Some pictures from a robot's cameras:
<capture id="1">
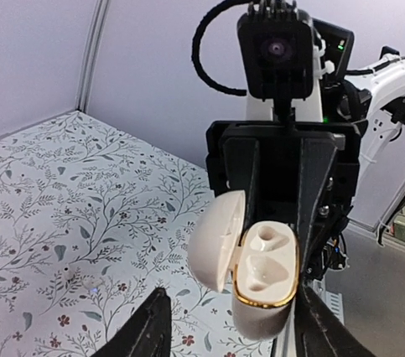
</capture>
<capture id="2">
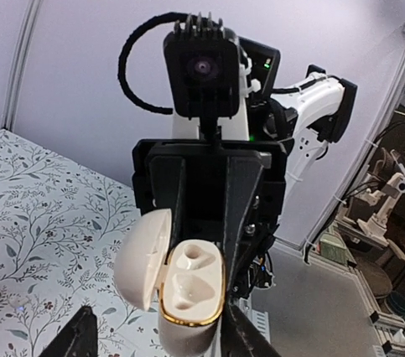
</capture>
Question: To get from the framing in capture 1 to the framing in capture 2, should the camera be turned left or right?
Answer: right

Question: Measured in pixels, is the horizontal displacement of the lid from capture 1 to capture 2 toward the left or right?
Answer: left

